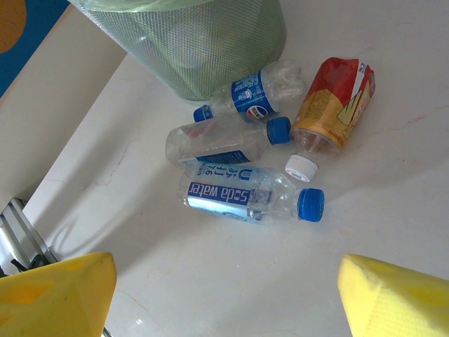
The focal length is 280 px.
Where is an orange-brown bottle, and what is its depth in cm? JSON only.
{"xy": [340, 94], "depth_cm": 27.4}
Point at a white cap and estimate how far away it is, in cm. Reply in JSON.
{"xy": [299, 168], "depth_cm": 28.2}
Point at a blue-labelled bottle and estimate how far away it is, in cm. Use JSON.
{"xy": [243, 193], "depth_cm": 28.1}
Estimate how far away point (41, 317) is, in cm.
5.8
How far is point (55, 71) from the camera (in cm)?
59.0
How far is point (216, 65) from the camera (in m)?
0.352
